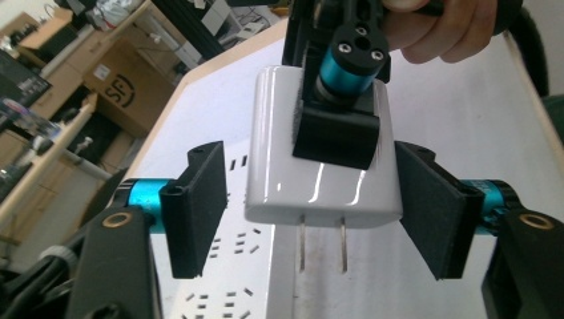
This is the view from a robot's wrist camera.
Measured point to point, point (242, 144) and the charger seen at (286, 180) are 197 millimeters apart.
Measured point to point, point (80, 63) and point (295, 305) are 2750 millimeters apart.
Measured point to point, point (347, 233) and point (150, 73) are 2708 millimeters apart.
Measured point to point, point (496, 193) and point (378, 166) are 31 millimeters apart.
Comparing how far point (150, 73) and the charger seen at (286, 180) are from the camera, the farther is point (150, 73).
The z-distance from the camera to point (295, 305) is 194 millimeters.
